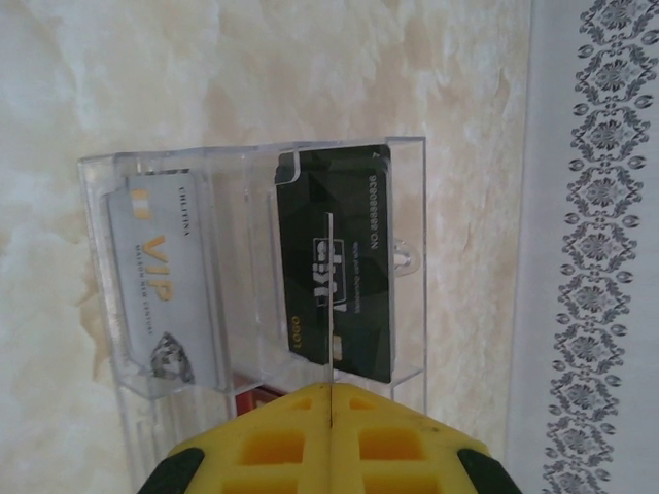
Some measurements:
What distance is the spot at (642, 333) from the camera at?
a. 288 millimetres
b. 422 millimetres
b.
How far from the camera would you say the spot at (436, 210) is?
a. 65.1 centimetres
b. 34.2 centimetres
b.
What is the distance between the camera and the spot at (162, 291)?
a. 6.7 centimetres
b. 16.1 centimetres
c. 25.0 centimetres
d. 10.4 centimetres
b.
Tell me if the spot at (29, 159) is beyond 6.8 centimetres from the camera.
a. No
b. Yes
b.
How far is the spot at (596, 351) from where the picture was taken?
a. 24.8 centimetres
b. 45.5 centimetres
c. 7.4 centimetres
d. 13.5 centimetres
b.
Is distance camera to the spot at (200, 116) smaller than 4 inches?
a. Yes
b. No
b.
